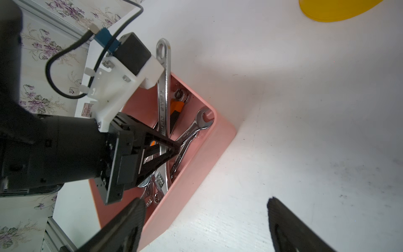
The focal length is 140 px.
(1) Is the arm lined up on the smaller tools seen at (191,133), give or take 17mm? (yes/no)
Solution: no
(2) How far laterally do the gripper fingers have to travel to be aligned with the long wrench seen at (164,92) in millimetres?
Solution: 51 left
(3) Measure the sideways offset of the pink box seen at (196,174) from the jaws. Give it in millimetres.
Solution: 8 left
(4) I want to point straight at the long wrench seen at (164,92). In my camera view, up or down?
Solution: up
